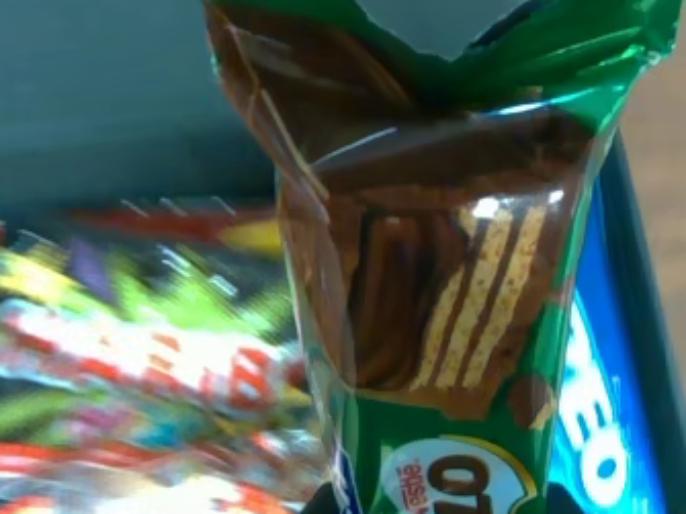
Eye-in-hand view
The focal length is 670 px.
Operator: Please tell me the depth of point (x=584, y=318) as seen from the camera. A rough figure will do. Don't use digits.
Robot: Seventeen centimetres
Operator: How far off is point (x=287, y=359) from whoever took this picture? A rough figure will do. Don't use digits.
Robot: Nineteen centimetres
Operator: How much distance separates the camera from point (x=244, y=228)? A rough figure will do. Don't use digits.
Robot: Twenty centimetres
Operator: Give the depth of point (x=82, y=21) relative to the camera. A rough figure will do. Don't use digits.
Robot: Nineteen centimetres
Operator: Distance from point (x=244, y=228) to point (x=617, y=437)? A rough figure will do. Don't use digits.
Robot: Twelve centimetres
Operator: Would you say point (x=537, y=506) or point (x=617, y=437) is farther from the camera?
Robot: Point (x=617, y=437)
